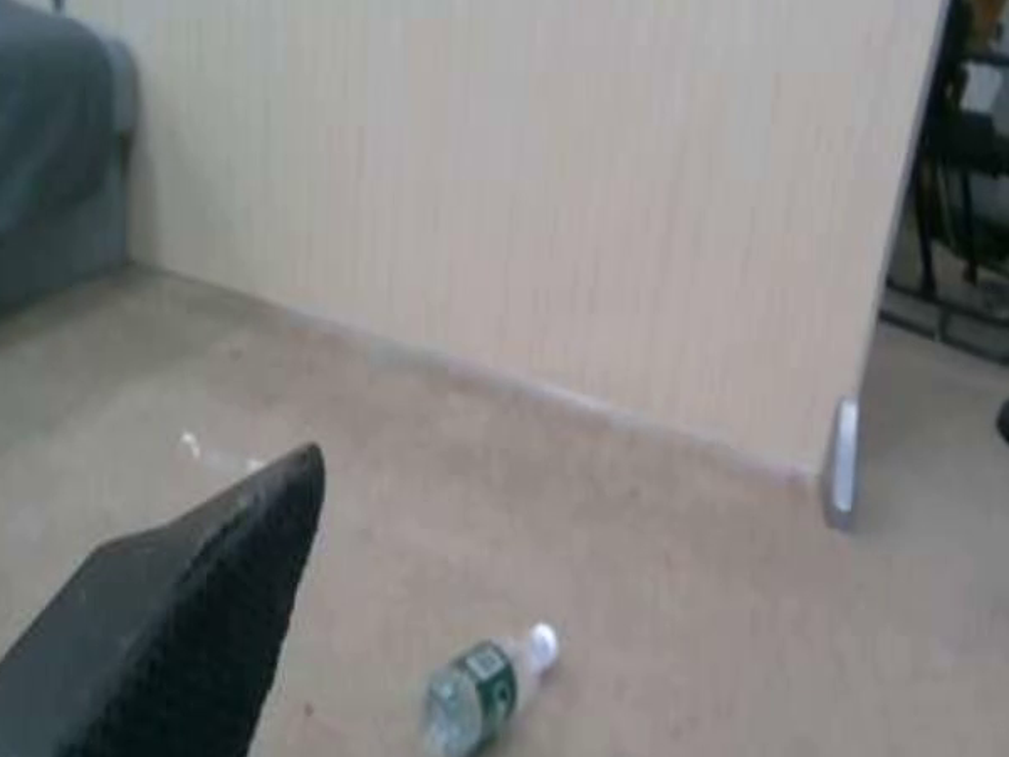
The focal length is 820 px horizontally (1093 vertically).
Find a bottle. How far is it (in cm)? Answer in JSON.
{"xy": [477, 694], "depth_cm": 66.9}
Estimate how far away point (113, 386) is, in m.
1.105
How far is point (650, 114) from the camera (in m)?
1.216
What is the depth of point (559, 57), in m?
1.219
